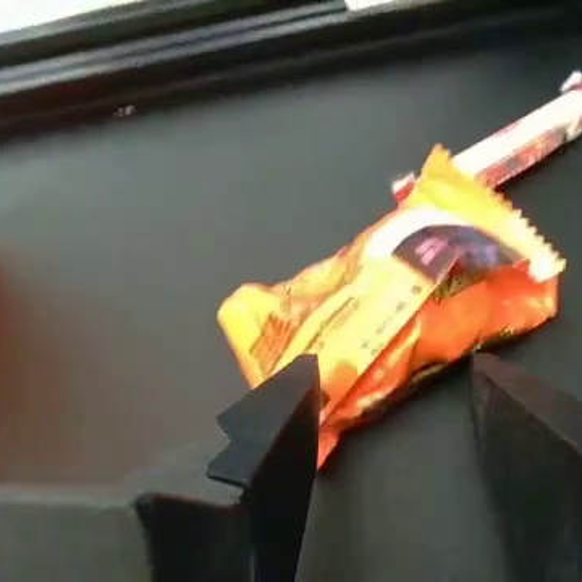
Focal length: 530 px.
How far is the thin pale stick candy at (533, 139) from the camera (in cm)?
16.5
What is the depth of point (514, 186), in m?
0.16
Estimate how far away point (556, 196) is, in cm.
15.8
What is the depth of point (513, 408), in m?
0.08
